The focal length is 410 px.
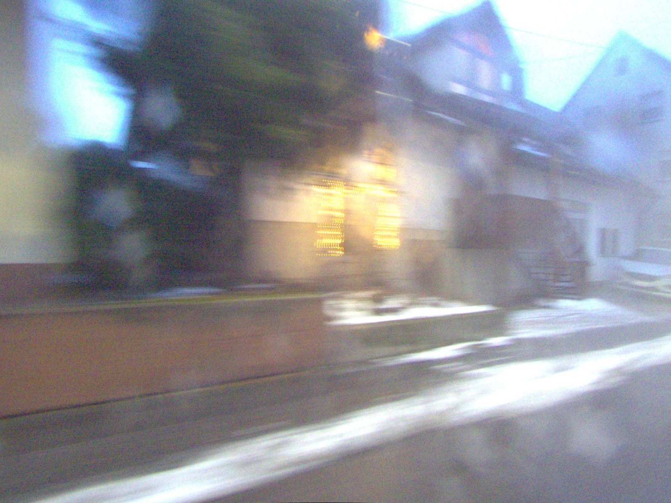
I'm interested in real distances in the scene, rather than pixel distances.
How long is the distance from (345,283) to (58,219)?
4.46 m

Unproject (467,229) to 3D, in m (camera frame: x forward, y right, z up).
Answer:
(9.78, 3.10, 0.50)

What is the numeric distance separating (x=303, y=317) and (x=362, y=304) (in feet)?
4.13

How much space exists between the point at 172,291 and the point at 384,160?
19.8ft

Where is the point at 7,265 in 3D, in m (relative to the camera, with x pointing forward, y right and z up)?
(4.00, -3.24, -0.13)

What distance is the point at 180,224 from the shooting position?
5237 mm

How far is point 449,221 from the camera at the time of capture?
1009 centimetres

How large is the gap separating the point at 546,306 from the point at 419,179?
14.0ft

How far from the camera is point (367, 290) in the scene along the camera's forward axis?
7002 millimetres

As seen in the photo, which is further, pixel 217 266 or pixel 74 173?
pixel 217 266

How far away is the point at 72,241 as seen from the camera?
14.3ft

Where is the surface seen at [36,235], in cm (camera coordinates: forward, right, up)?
(414, -304, 15)

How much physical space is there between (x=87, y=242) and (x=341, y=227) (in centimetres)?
291

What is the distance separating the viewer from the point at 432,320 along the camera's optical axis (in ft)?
19.9

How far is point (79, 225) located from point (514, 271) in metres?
11.3

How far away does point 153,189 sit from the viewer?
16.9ft

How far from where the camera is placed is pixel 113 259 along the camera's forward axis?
489cm

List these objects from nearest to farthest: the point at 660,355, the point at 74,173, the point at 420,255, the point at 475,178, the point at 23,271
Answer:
the point at 23,271
the point at 74,173
the point at 660,355
the point at 420,255
the point at 475,178

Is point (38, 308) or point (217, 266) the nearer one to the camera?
point (38, 308)

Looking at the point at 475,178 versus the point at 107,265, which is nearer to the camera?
the point at 107,265

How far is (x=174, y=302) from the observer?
3.96 meters

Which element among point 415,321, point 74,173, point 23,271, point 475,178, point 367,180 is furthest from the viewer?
point 475,178

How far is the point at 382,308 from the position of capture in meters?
5.92
